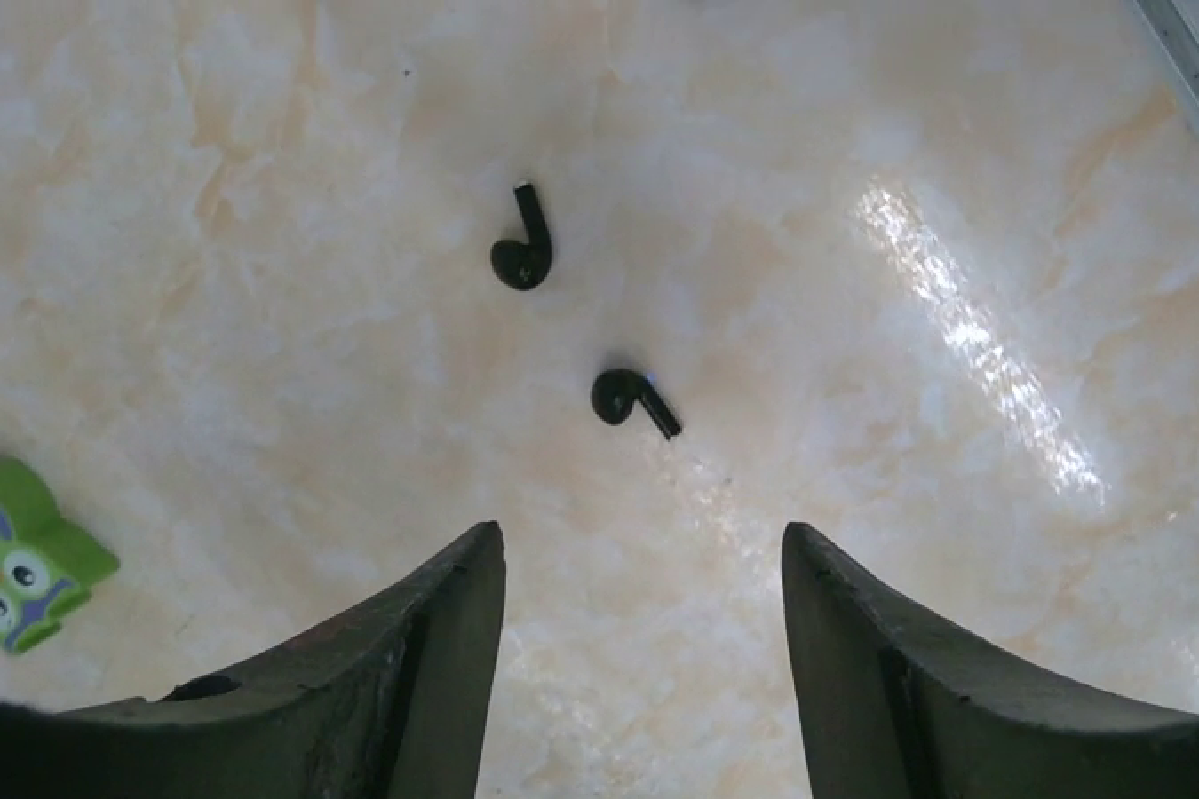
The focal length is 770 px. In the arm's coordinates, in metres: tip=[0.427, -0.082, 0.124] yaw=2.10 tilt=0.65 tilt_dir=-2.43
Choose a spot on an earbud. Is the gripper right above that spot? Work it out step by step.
Earbud: pixel (619, 389)
Spot straight below the gripper: (692, 422)
Gap right in the picture ~ -0.023 m
Gap up in the picture ~ 0.011 m
Picture right, in the arm's axes = (cos(yaw), sin(yaw)) = (cos(2.10), sin(2.10)) = (-0.505, 0.863)
Picture up, in the arm's axes = (-sin(yaw), cos(yaw)) = (-0.863, -0.505)
Move = gap right * picture right + gap up * picture up = -0.023 * (-0.505, 0.863) + 0.011 * (-0.863, -0.505) = (0.002, -0.025) m
Goal = tip + move = (0.427, -0.082) + (0.002, -0.025) = (0.429, -0.107) m
Length of the move = sqrt(0.002**2 + (-0.025)**2) = 0.025 m
Lined up (within 0.02 m)? 0.025 >= 0.02, so no
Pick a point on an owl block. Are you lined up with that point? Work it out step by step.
Owl block: pixel (7, 560)
Spot straight below the gripper: (692, 422)
Gap right in the picture ~ -0.238 m
Gap up in the picture ~ -0.053 m
Picture right, in the arm's axes = (cos(yaw), sin(yaw)) = (cos(2.10), sin(2.10)) = (-0.505, 0.863)
Picture up, in the arm's axes = (-sin(yaw), cos(yaw)) = (-0.863, -0.505)
Move = gap right * picture right + gap up * picture up = -0.238 * (-0.505, 0.863) + (-0.053) * (-0.863, -0.505) = (0.166, -0.179) m
Goal = tip + move = (0.427, -0.082) + (0.166, -0.179) = (0.593, -0.261) m
Length of the move = sqrt(0.166**2 + (-0.179)**2) = 0.244 m
Lined up (within 0.02 m)? 0.244 >= 0.02, so no
